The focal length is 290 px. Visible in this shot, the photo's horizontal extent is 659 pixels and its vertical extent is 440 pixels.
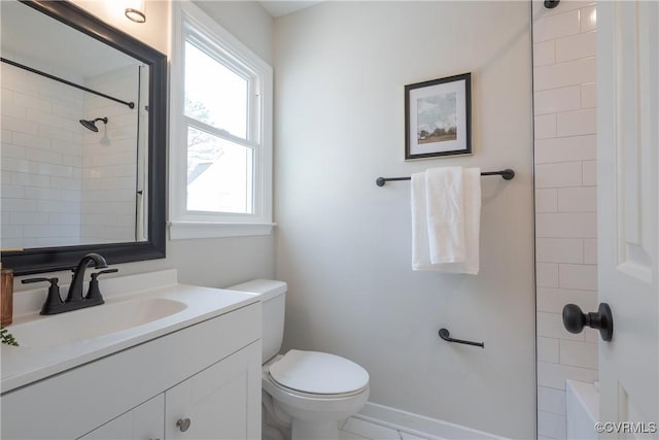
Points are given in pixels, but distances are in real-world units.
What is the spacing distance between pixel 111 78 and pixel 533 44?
5.92 feet

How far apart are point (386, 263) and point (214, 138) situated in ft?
3.84

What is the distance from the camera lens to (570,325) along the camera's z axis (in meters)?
0.52

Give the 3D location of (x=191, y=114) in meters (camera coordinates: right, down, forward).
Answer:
(-0.68, -0.52, 1.43)

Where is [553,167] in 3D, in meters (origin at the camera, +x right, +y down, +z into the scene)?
(1.00, -0.23, 1.29)

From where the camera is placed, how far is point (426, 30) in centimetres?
155

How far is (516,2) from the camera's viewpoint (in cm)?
137

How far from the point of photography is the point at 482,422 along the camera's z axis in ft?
4.64

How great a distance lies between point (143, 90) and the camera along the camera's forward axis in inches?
47.0

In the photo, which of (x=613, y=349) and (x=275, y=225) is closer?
(x=613, y=349)

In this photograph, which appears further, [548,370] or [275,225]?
[275,225]

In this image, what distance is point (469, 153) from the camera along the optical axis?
56.8 inches

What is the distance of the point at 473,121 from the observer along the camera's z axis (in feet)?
4.75

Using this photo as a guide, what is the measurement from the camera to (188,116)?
1395 millimetres

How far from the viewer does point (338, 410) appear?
1160 millimetres

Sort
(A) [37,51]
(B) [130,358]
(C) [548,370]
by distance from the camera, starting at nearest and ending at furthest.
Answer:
1. (B) [130,358]
2. (A) [37,51]
3. (C) [548,370]

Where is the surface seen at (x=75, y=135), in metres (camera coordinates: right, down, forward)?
(-0.87, -0.29, 0.99)

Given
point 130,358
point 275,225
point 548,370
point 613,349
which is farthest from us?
point 275,225

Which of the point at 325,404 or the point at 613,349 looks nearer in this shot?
the point at 613,349

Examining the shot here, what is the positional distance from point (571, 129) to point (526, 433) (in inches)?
55.0

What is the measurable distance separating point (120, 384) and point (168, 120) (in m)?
1.05

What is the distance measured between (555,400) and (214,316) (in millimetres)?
1504

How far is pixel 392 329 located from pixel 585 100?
1.40 m
